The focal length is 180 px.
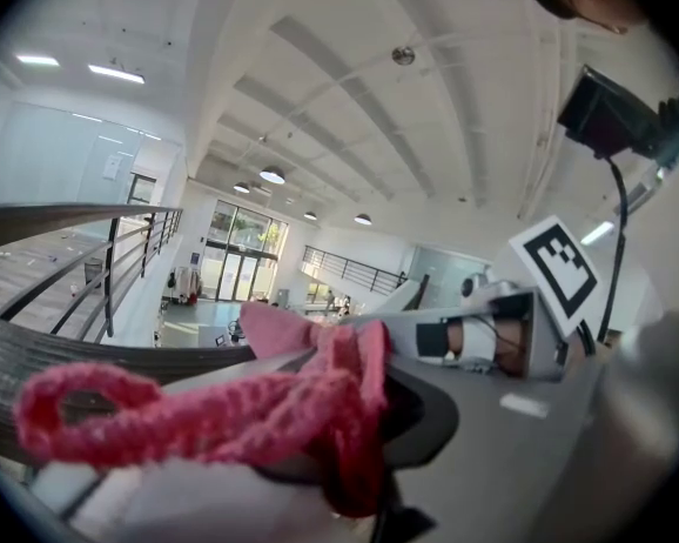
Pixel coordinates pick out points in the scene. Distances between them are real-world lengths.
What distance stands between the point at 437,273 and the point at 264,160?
7.03m

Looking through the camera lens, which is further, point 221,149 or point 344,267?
point 344,267

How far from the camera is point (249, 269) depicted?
7.28 metres

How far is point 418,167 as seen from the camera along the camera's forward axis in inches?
143.95

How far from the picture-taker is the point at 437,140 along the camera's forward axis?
2552mm

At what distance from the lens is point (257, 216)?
680.3cm

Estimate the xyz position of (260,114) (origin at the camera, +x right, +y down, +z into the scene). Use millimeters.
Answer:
(-1683, -3348, 2743)

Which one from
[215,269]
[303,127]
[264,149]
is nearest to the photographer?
[303,127]

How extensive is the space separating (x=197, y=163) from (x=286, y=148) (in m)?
2.81

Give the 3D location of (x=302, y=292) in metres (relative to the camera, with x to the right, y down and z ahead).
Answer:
(-1.737, 0.978, 8.172)

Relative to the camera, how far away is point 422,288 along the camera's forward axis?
199.39 inches

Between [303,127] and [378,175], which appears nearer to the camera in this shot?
[303,127]

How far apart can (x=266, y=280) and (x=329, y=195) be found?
15.537 feet

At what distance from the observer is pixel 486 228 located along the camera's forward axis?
12.554 ft

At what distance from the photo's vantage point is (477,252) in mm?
3987

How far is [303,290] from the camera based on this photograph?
8177 mm

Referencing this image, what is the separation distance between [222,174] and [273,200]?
7.071 feet
